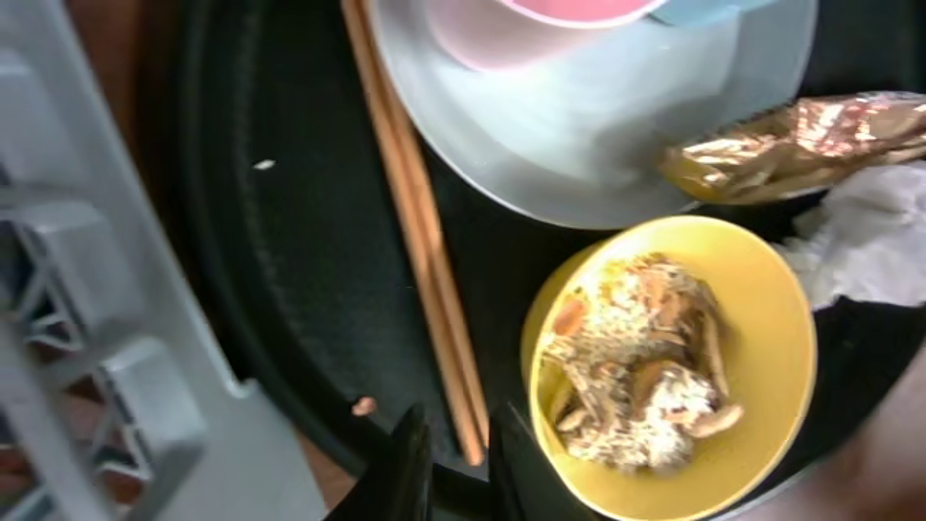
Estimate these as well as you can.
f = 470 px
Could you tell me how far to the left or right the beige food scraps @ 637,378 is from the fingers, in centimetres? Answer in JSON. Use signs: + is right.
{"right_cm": 7.8}

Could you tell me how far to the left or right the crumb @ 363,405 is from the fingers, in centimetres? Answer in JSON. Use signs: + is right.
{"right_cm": -4.3}

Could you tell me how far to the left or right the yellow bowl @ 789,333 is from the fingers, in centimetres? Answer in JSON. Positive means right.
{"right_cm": 13.6}

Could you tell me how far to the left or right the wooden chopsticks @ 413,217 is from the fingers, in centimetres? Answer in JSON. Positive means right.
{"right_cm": -2.1}

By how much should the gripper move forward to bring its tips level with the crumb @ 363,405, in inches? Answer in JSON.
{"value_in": 3.3}

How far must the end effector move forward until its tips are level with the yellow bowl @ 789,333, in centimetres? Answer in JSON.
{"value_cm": 9.0}

